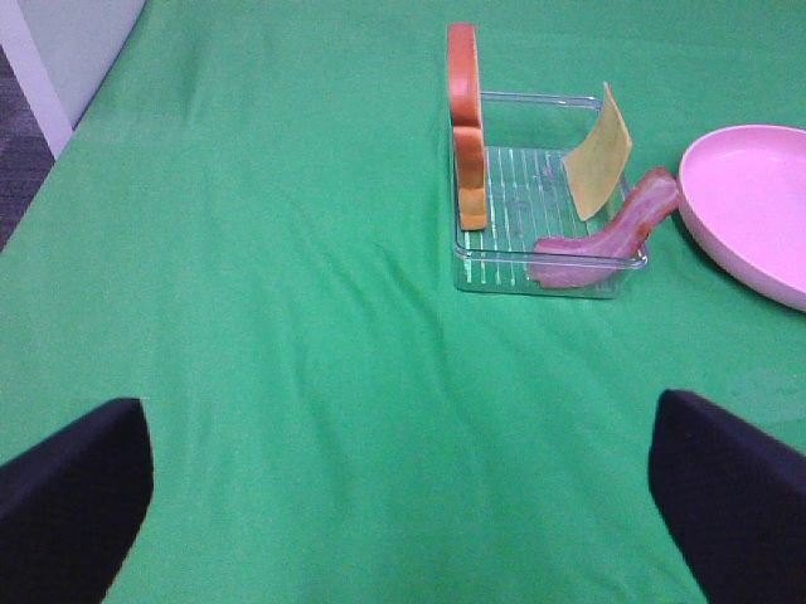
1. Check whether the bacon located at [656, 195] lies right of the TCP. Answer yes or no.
Yes
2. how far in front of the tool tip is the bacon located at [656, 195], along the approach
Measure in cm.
31.5 cm
